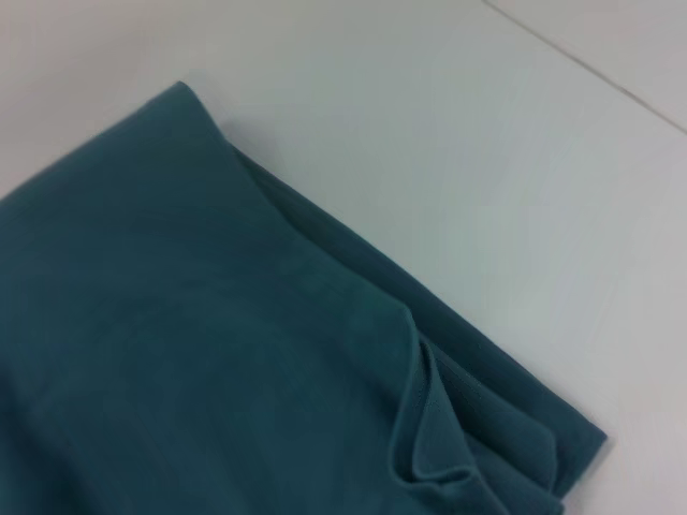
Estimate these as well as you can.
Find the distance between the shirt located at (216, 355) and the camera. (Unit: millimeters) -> Roughly 274 millimeters from the viewpoint.
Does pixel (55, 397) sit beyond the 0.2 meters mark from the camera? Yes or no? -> yes
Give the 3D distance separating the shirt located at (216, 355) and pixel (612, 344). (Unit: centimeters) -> Roughly 17.7 centimeters.
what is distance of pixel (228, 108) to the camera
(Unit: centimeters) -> I'd estimate 35.2 centimeters.
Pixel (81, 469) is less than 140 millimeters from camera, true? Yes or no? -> no
